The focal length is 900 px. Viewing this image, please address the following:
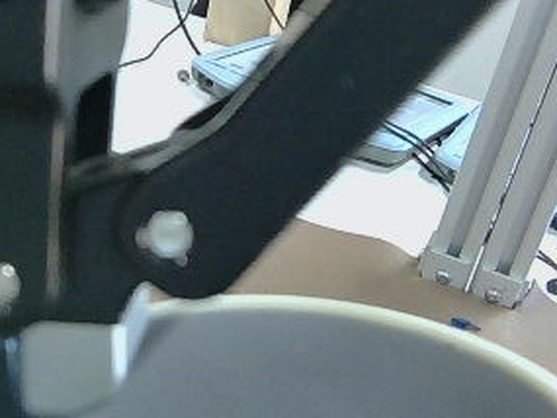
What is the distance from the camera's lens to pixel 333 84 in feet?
0.29

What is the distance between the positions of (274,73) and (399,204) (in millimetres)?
863

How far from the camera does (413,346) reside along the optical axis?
0.14 m

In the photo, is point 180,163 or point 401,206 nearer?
point 180,163

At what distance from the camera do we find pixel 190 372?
146 millimetres

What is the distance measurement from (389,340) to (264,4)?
112.8 centimetres

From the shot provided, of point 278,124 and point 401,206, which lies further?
point 401,206

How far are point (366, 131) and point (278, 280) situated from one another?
0.50 m

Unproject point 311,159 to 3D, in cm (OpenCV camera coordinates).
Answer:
(0.3, -0.5, 9.2)

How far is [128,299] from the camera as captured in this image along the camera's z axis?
0.10m

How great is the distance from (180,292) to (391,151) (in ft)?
3.00

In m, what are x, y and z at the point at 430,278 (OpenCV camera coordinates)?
(0.100, 0.046, 0.614)

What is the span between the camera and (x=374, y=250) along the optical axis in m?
0.64

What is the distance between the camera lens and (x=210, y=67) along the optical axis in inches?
43.42

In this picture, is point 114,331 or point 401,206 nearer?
point 114,331

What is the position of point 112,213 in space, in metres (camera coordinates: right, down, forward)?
(-0.018, 0.001, 0.098)

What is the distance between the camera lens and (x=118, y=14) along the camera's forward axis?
11.0cm

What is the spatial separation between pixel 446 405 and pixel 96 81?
7.6 cm

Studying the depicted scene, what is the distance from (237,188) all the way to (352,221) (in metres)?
0.80

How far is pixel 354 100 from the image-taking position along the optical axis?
0.09m

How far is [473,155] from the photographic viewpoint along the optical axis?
0.57 meters
